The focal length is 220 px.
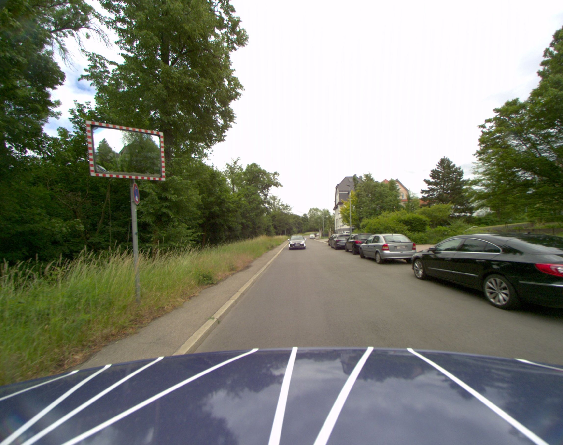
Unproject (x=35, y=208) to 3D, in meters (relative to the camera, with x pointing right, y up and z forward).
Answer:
(-12.97, 0.70, 12.81)

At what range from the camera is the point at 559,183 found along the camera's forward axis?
10.6 metres

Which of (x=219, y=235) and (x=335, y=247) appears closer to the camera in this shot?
(x=335, y=247)

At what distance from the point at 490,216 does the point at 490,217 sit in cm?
16

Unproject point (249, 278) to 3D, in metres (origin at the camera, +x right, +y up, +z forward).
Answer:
(-1.15, -2.10, 8.26)

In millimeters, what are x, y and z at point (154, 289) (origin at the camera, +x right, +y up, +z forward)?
(-2737, -1468, 4978)

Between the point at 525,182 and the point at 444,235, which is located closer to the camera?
the point at 525,182

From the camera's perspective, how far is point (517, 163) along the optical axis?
38.6 feet

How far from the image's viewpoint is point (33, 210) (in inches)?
458

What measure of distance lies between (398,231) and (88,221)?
25.1 m

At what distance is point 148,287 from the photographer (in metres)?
4.93

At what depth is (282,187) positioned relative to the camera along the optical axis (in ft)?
162

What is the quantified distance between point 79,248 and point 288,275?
13.5 m

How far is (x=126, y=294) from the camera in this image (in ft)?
12.9

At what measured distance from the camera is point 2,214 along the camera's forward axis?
377 inches

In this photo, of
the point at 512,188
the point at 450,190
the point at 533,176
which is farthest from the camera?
the point at 450,190

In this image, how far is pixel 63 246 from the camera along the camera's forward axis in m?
14.0

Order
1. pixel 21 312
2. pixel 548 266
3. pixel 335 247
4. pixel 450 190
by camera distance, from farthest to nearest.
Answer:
pixel 450 190 → pixel 335 247 → pixel 21 312 → pixel 548 266

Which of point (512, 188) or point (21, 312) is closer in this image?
point (21, 312)

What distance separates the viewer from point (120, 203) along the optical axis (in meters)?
19.0

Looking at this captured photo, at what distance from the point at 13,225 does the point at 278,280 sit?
11.1 metres

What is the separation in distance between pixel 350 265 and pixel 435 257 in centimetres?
570

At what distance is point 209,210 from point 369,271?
20329 millimetres
